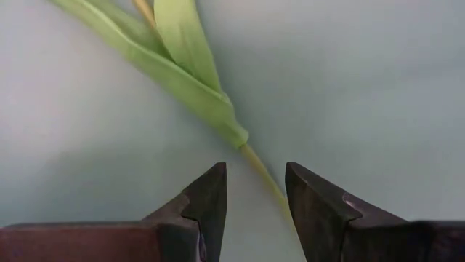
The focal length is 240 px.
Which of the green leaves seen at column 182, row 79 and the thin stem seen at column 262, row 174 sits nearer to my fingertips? thin stem
